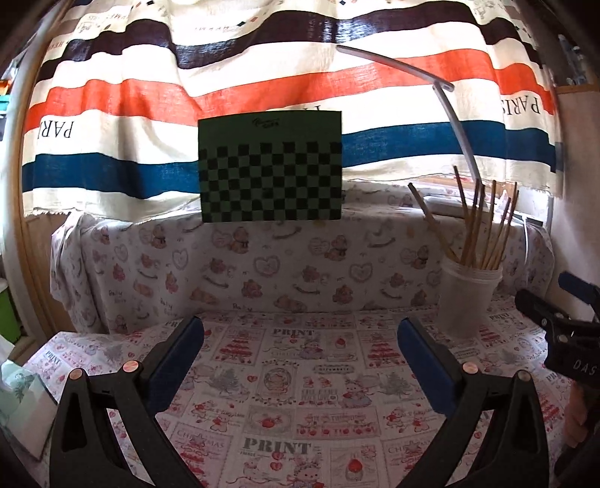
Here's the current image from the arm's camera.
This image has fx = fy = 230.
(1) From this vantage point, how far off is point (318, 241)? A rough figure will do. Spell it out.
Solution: thirty centimetres
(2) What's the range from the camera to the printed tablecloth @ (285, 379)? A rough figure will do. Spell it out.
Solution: twenty-one centimetres
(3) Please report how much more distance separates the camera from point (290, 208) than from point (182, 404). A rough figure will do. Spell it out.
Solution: eleven centimetres
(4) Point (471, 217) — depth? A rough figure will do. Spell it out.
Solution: twenty centimetres
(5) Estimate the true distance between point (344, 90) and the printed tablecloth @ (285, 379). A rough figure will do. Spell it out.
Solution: forty-seven centimetres
